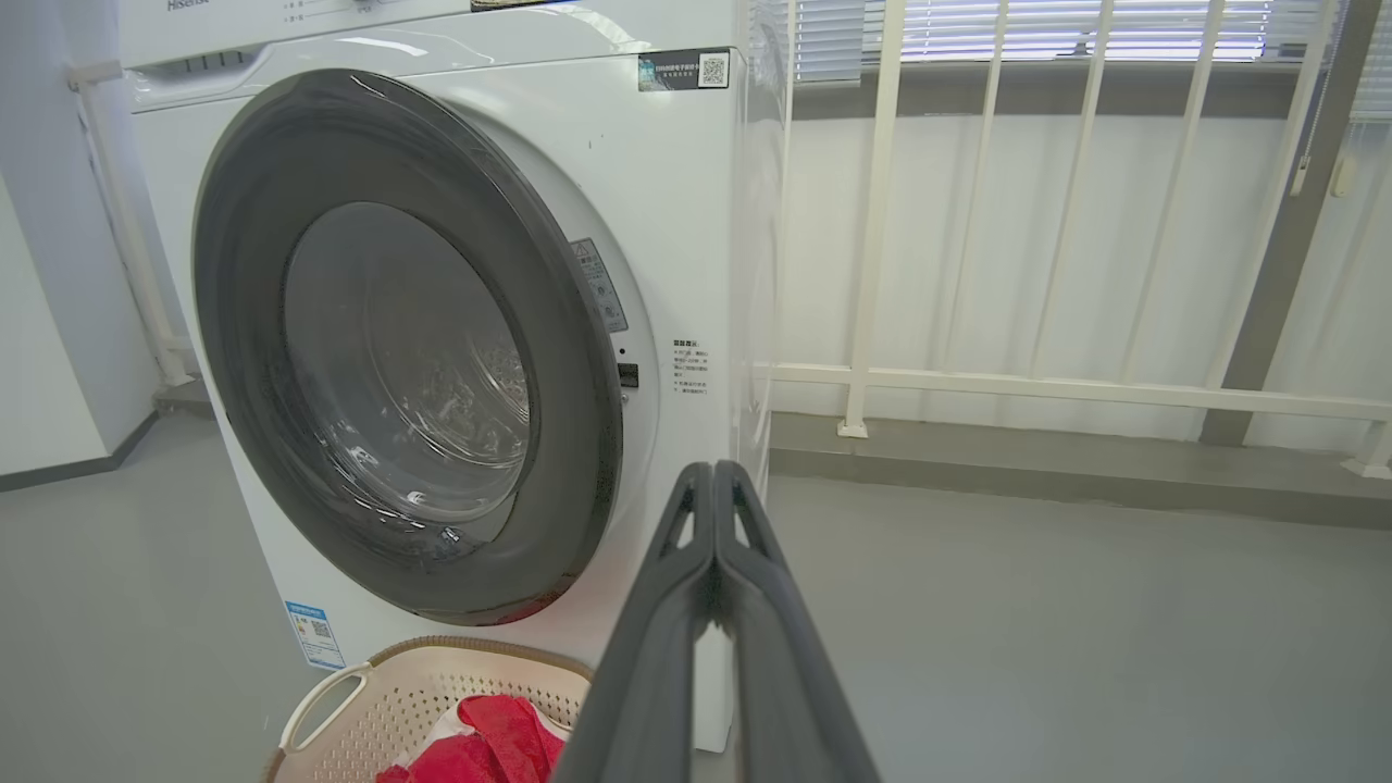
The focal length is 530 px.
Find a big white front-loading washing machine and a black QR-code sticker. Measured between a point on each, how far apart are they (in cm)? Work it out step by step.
Big white front-loading washing machine: at (679, 218), depth ≈ 41.6 cm
Black QR-code sticker: at (684, 71), depth ≈ 38.0 cm
Offset in the image plane ≈ 9.3 cm
Depth offset = 41.6 - 38.0 = 3.6 cm
Straight-line distance = √(offset in the image plane² + depth offset²) = √(9.3² + 3.6²) = 10.0 cm
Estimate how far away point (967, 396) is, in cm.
143.1
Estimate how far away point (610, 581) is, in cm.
55.8
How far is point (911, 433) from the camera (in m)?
1.408
